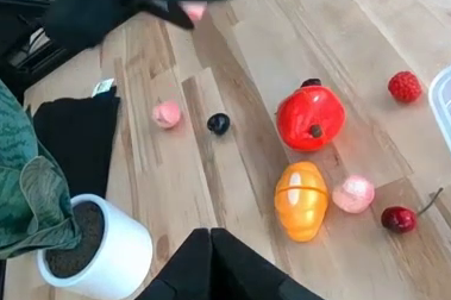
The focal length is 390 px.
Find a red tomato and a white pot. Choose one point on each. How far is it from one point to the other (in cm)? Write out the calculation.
Red tomato: pixel (309, 112), depth ≈ 34.3 cm
White pot: pixel (110, 279), depth ≈ 37.6 cm
Offset across the image ≈ 24.0 cm
Depth offset = 37.6 - 34.3 = 3.3 cm
Straight-line distance = √(offset across the image² + depth offset²) = √(24.0² + 3.3²) = 24.2 cm
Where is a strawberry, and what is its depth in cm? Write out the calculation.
Pixel: (405, 88)
Edges: (397, 73), (412, 102)
Apparent size = √((412 - 397)² + (102 - 73)²) = 33 px
Physical size ≈ 2.8 cm
Distance = focal length · physical size / apparent size = 390 · 2.8 / 33 = 33.1 cm
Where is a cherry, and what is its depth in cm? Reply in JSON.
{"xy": [398, 217], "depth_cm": 29.2}
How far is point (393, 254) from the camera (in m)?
0.298
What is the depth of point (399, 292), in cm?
28.5
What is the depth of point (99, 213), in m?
0.382
